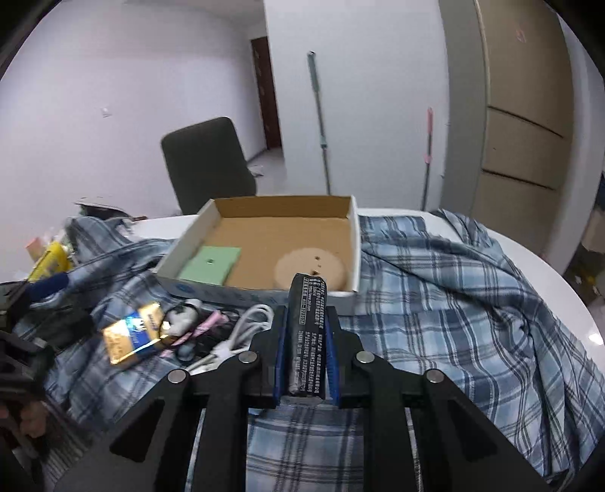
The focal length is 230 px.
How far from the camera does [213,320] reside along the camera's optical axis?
20.1 cm

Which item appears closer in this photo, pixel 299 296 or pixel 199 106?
pixel 299 296

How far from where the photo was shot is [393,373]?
0.223 feet

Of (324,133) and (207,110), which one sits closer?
(324,133)

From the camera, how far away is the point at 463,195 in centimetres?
84.6

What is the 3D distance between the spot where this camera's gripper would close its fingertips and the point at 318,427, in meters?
0.10

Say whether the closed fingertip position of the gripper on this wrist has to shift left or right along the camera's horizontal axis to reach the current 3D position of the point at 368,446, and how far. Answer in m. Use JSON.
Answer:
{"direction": "right", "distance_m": 0.017}

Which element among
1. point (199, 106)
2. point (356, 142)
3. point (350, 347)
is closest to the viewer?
point (350, 347)

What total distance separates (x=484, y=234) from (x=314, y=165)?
3.744 feet

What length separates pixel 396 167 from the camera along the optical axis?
1.18 m

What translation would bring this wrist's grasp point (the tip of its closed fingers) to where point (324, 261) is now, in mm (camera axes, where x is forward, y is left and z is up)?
(141, -26, 26)

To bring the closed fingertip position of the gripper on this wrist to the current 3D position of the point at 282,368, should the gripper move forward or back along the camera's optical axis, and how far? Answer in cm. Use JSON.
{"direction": "back", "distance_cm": 5.0}

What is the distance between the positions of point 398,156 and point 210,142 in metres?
0.97

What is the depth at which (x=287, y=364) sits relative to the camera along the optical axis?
0.296 feet

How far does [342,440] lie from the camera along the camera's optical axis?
0.13 metres

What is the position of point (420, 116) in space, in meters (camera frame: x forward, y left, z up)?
(0.958, -0.632, 0.721)

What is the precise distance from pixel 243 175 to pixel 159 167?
126.7 cm

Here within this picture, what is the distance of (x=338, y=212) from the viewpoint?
35.3cm

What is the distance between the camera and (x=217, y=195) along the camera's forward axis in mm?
1054

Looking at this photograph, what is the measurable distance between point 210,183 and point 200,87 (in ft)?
6.55

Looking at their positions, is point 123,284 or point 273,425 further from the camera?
point 123,284

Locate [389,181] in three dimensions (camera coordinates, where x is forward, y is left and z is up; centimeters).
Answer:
(124.1, -51.3, 41.6)

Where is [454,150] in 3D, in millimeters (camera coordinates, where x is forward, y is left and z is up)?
(898, -770, 515)

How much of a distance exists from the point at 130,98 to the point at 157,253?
6.368 ft

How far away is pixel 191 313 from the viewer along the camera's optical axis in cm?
21.8

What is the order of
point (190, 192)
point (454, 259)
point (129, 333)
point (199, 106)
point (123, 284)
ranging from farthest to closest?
1. point (199, 106)
2. point (190, 192)
3. point (123, 284)
4. point (454, 259)
5. point (129, 333)

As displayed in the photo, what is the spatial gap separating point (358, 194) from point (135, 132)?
1835 millimetres
